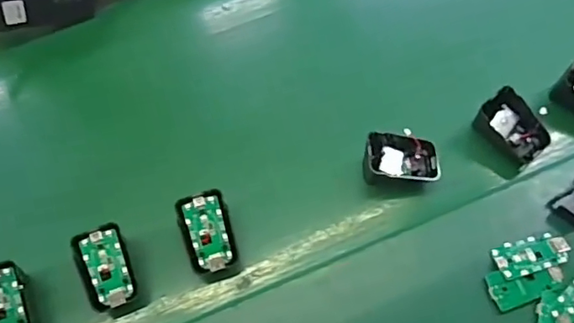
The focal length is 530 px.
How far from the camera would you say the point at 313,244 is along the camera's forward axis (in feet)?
1.60

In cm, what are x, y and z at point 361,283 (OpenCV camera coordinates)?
(6.4, 10.4, 45.6)

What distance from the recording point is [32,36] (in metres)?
0.59

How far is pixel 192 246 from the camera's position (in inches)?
18.19

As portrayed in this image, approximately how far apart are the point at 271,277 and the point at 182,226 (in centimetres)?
9.0

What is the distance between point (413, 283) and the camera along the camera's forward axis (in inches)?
17.95

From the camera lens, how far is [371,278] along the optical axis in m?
0.46

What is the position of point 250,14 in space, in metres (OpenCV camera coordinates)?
(-0.043, -0.168, 0.611)

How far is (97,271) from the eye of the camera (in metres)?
0.46

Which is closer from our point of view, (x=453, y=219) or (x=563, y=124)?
(x=453, y=219)

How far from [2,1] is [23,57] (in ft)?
0.24

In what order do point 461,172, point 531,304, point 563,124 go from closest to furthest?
point 531,304 → point 461,172 → point 563,124

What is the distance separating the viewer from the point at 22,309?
1.466 feet

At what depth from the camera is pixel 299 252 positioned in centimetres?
48.5

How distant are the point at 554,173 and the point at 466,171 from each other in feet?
0.29

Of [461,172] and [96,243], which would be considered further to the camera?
[461,172]

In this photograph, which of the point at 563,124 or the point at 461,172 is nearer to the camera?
the point at 461,172

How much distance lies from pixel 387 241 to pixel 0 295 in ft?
1.09

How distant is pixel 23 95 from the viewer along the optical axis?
62.5cm

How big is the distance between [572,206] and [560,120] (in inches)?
4.45

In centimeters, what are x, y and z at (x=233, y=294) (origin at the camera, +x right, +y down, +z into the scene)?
(-4.7, 11.6, 46.5)

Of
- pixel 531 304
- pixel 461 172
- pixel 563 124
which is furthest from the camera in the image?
pixel 563 124

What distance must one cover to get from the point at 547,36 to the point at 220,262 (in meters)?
0.64
